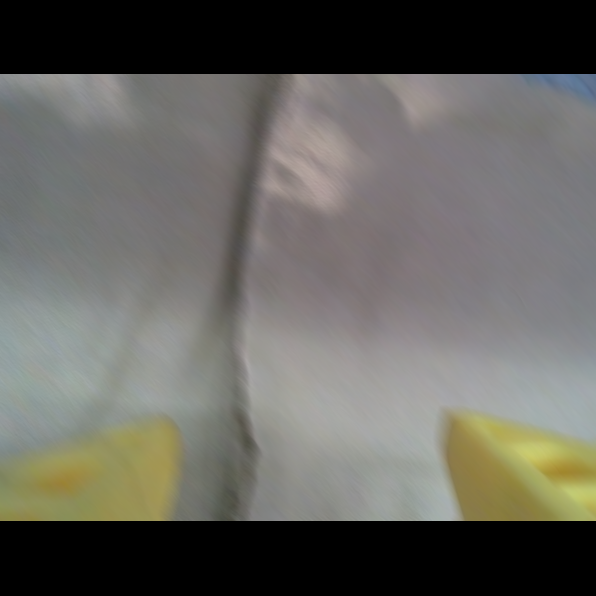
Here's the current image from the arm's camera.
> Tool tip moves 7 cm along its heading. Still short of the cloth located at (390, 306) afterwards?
Yes
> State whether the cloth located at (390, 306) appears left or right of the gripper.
right
